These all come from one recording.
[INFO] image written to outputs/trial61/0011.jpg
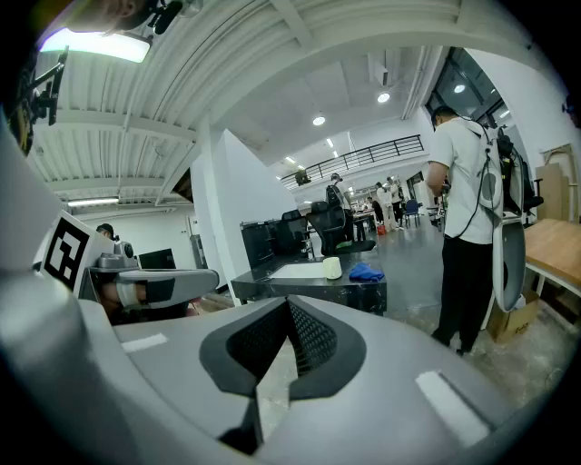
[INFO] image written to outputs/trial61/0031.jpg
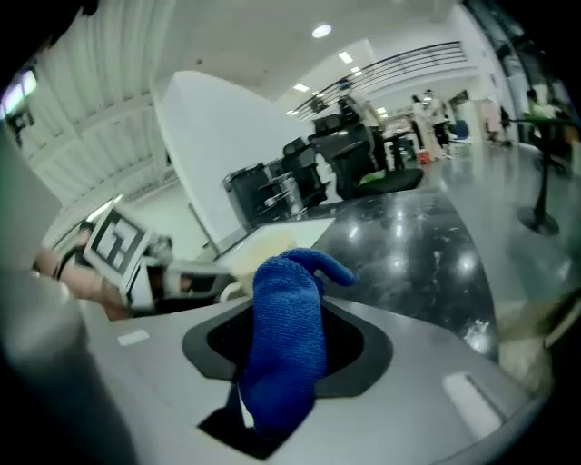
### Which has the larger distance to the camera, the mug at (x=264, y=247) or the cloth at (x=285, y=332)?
mug

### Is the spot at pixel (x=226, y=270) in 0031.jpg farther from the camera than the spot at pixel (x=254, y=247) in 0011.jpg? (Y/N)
N

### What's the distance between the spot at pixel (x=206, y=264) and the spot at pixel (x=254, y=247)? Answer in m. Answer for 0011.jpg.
1.00

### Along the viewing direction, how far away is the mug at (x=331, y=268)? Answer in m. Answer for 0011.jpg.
0.64

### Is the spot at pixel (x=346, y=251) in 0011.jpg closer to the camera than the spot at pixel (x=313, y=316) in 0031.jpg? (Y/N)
N

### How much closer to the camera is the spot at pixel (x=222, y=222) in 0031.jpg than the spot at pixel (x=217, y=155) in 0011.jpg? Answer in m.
0.27

